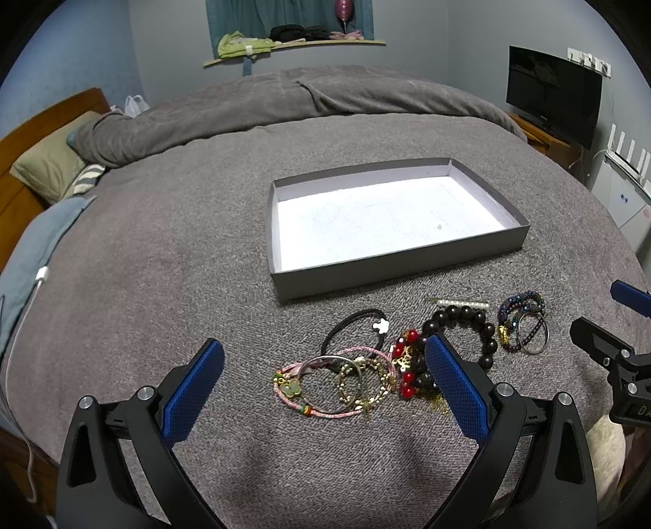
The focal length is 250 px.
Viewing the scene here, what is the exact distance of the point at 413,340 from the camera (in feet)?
0.58

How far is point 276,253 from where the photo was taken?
255 millimetres

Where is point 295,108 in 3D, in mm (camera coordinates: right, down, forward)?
(-96, -507, 677)

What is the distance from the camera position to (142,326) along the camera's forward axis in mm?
226

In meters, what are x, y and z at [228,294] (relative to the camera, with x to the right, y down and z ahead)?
(-0.101, 0.027, 0.248)

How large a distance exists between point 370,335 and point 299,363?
2.39 inches

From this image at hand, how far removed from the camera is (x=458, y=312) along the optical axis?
0.19 metres

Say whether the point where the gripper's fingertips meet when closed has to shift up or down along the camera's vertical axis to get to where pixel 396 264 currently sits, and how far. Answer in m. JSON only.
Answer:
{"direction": "up", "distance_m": 0.039}

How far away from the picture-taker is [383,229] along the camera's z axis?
0.952 feet

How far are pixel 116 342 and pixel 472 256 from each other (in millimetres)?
415

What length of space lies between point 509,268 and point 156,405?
12.34 inches

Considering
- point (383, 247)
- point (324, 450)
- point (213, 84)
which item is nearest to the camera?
point (324, 450)

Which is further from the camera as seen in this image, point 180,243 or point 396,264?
point 180,243

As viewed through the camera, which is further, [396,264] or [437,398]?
[396,264]

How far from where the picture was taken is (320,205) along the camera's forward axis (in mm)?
339

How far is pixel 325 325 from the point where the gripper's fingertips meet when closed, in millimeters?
76

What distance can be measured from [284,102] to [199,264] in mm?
654

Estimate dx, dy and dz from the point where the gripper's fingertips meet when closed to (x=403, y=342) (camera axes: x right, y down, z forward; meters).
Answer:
(0.060, 0.021, 0.048)

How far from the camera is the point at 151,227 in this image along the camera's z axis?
369 millimetres

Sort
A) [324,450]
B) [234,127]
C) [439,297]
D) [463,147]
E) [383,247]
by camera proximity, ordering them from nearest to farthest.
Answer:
[324,450]
[439,297]
[383,247]
[463,147]
[234,127]

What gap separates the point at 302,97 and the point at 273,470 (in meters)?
0.88

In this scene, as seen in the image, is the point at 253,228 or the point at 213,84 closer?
the point at 253,228

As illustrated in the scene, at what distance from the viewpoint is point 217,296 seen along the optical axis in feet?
0.81

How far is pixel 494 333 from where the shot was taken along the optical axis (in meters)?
0.19

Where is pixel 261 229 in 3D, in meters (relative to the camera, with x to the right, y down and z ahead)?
(-0.084, -0.052, 0.321)

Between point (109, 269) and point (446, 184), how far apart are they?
575mm

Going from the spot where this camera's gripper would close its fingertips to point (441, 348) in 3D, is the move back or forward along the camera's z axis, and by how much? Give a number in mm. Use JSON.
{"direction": "back", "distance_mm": 35}
